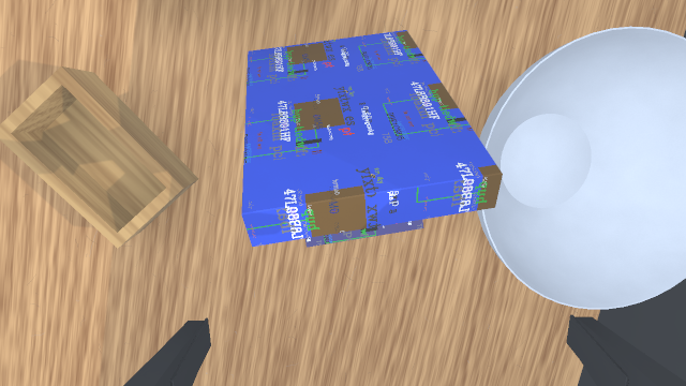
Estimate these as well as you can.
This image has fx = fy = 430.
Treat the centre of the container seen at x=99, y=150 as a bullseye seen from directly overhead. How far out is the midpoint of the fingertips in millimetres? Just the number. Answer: 159
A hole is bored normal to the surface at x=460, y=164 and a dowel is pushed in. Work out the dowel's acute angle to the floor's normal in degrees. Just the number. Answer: 59
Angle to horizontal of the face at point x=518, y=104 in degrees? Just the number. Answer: 49
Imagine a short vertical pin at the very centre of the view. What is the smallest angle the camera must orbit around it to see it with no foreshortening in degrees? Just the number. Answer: 78
